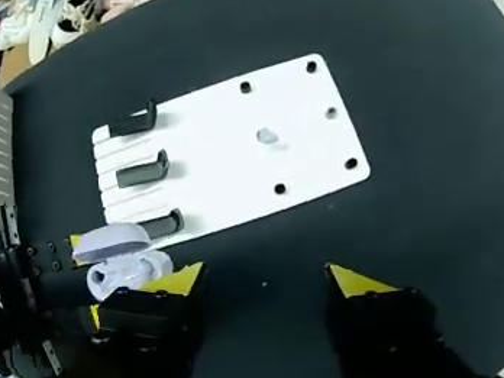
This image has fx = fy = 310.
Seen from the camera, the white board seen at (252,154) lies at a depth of 13 inches.
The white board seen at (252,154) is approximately 6 inches in width.
